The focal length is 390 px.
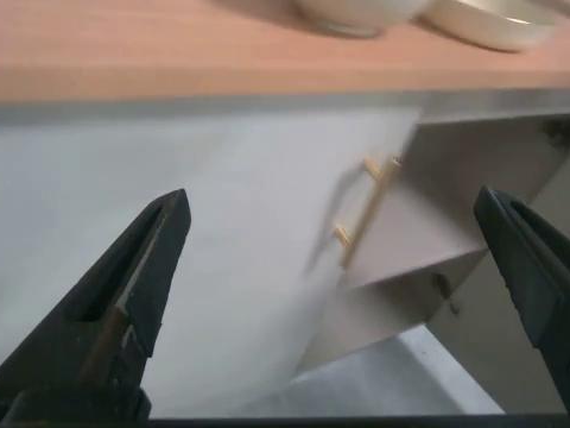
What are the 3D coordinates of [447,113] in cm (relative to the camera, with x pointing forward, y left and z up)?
(33.1, -14.1, 8.8)

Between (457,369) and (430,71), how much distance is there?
889 millimetres

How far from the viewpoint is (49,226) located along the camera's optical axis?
23.0cm

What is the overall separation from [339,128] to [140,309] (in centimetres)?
21.6

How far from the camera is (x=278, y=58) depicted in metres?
0.211

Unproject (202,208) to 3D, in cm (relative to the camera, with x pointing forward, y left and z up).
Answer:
(27.8, 5.8, 0.4)

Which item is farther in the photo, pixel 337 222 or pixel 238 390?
pixel 238 390

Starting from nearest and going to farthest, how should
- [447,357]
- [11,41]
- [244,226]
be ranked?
[11,41] → [244,226] → [447,357]

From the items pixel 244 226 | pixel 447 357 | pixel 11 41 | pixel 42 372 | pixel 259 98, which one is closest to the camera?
pixel 42 372

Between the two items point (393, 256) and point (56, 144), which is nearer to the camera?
point (56, 144)

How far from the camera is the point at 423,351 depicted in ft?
3.066

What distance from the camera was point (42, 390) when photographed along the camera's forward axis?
0.215 feet

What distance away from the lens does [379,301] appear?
0.856 metres

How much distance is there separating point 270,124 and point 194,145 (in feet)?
0.161

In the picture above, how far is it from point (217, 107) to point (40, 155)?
0.297 ft

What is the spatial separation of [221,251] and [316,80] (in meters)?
0.167

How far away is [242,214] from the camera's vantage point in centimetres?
30.4

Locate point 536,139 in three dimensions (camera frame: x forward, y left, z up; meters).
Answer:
(0.593, -0.399, 0.118)

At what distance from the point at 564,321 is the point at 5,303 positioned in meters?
0.306

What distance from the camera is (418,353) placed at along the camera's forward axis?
92.8 centimetres

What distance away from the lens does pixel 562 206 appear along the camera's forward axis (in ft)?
1.875

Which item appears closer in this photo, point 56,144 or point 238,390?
point 56,144

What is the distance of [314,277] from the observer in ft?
1.478
